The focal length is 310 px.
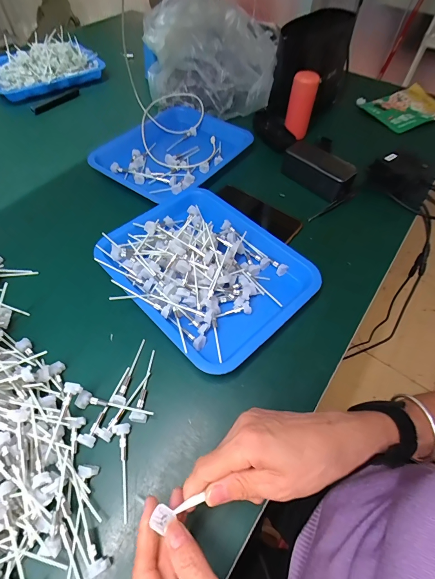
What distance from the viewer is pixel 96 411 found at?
34.9 cm

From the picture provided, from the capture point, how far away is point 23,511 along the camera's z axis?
28.0 cm

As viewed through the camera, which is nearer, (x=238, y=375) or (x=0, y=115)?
(x=238, y=375)

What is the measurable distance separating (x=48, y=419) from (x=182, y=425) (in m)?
0.141

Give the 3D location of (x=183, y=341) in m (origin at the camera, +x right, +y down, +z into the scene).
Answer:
(-0.041, 0.063, 0.371)

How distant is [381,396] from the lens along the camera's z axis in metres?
1.165

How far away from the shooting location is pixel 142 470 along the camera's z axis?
319 millimetres

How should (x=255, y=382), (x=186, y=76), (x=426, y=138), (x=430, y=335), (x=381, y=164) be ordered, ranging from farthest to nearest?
(x=430, y=335)
(x=426, y=138)
(x=186, y=76)
(x=381, y=164)
(x=255, y=382)

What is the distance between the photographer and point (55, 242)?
493 millimetres

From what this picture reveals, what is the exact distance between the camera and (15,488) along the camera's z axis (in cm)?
28.0

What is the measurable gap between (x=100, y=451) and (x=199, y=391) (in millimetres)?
122

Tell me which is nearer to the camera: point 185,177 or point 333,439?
point 333,439

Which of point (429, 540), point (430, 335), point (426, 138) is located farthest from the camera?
point (430, 335)

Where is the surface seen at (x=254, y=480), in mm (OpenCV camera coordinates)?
(28, 146, 234)

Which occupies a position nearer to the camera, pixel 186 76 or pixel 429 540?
pixel 429 540

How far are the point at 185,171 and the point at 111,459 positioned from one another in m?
0.501

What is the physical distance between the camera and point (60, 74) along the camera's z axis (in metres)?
0.790

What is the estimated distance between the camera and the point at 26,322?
1.370 ft

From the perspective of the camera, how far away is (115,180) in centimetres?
55.4

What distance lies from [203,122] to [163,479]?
68.3cm

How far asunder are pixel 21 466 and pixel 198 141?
25.65 inches

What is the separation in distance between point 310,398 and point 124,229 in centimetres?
35.7

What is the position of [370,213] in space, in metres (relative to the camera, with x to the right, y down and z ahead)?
(0.285, -0.141, 0.568)
